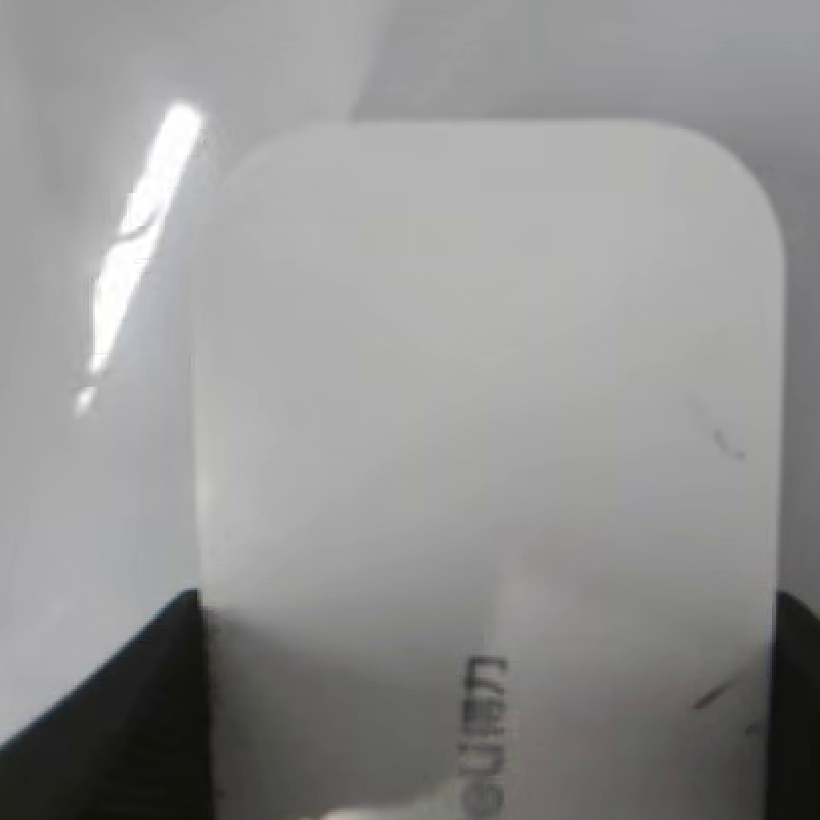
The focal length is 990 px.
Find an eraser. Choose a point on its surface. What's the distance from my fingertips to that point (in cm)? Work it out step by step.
Where the fingertips would meet: pixel (482, 654), depth: about 12.1 cm
Eraser: pixel (490, 464), depth: about 10.2 cm
Ahead = object depth - fingertip depth = 10.2 - 12.1 = -1.9 cm
Right of the fingertips: about 0.1 cm
Down from the fingertips: about -2.4 cm
Total distance = sqrt(ahead^2 + right^2 + down^2) = sqrt((-1.9)^2 + 0.1^2 + (-2.4)^2) = 3.1 cm
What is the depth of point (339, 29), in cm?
12.9
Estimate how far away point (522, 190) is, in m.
0.100
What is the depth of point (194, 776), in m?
0.100
